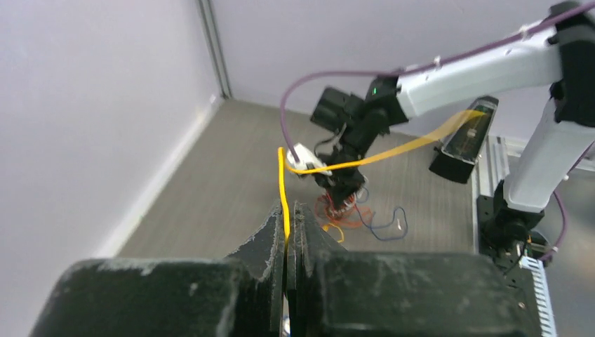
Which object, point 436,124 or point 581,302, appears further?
point 436,124

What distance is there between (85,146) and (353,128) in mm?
479

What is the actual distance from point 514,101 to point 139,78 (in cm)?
85.8

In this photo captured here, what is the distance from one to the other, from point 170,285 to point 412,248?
2.177 ft

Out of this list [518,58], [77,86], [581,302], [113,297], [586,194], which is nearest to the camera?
[113,297]

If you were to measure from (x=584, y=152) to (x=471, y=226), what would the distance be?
0.938 feet

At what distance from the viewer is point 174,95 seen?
74.6 cm

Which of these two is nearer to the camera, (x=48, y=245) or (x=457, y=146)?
(x=48, y=245)

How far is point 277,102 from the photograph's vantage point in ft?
2.997

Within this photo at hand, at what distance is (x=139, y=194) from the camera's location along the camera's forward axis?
2.298ft

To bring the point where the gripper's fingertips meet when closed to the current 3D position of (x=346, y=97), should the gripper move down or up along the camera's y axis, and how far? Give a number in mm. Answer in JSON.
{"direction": "up", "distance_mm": 138}

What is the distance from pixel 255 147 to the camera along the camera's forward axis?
2.643 ft

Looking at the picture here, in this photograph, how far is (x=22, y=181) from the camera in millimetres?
457

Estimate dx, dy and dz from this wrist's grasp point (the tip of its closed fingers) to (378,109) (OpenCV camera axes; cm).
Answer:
(12.6, -10.8, 30.8)

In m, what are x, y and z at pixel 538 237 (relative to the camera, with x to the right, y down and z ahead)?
(0.503, 0.143, 0.625)

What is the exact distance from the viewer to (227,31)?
2.683ft

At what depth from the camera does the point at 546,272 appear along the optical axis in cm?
58.8

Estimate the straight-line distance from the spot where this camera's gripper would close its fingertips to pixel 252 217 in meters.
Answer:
0.543

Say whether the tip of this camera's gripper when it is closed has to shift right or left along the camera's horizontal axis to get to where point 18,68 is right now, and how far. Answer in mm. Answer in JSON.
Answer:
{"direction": "left", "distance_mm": 388}

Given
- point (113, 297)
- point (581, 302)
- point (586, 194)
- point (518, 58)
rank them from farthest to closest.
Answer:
point (586, 194), point (581, 302), point (518, 58), point (113, 297)

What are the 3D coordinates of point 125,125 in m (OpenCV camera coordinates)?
(-0.355, -0.091, 0.623)

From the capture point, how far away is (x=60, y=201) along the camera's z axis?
52.0cm

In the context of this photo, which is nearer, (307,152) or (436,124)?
(307,152)

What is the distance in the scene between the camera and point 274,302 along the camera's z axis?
56mm

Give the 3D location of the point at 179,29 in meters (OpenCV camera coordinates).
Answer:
(-0.278, -0.330, 0.714)

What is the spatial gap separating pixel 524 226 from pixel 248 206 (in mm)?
537

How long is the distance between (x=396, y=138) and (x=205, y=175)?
509 mm
